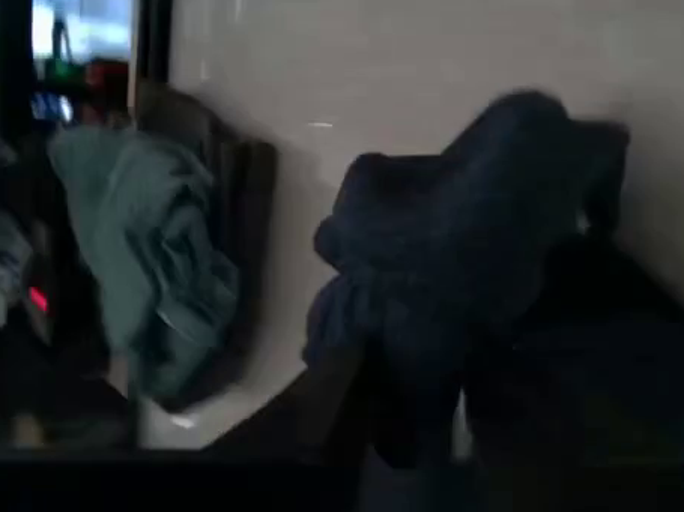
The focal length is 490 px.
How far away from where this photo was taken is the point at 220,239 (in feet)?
1.241

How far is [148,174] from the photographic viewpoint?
1.234 ft

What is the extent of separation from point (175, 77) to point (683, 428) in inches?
23.56

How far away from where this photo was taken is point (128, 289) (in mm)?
384

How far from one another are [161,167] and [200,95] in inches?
7.36

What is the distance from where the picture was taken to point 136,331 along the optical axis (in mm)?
386

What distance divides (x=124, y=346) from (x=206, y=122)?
20.1 centimetres

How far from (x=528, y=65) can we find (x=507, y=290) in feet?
0.519

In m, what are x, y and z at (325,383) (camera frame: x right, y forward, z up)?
(-0.002, 0.074, -0.019)

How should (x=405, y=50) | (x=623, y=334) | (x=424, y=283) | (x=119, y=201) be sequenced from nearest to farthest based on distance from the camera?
(x=424, y=283)
(x=623, y=334)
(x=405, y=50)
(x=119, y=201)

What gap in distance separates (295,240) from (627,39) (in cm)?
25.5

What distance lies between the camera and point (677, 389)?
15.7 centimetres

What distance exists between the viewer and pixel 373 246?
0.348 feet

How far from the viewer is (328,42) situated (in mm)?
339

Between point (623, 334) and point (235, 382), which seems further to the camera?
point (235, 382)

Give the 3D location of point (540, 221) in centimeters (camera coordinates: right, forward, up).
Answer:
(4.3, 10.4, 0.8)

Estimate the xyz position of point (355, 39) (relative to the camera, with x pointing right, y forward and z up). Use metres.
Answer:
(0.009, 0.315, 0.140)

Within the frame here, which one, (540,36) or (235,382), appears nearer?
(540,36)

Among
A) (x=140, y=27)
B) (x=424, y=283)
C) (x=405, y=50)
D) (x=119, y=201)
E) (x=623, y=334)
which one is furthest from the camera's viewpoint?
(x=140, y=27)

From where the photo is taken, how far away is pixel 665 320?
166 mm

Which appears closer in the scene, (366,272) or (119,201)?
(366,272)

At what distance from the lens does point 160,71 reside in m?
0.596

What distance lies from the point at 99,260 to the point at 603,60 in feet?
1.270
